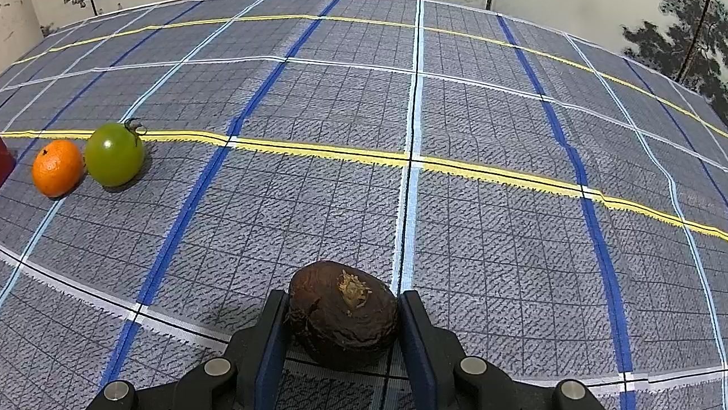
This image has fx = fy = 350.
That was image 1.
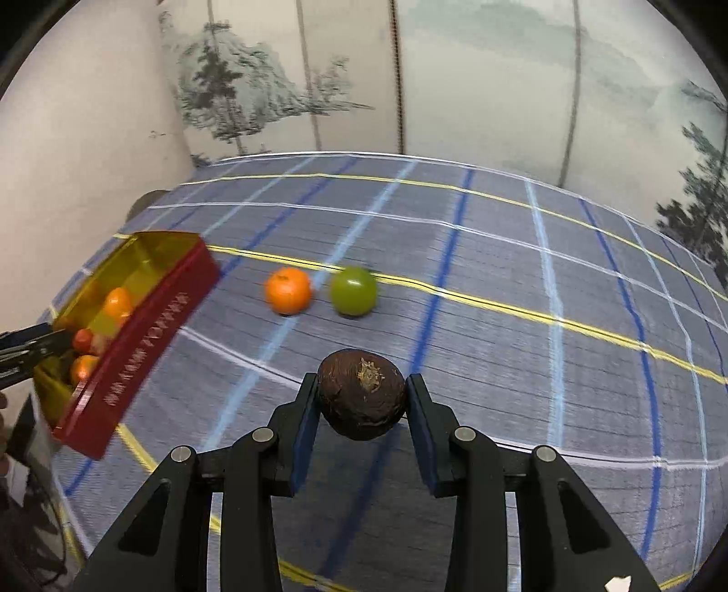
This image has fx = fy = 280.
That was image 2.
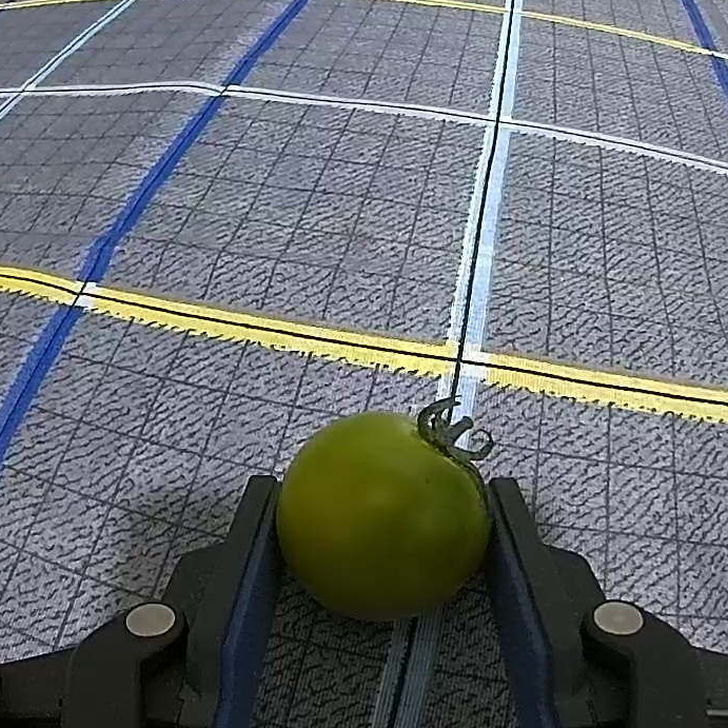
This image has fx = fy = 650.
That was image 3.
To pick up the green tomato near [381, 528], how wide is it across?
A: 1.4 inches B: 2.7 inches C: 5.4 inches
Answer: A
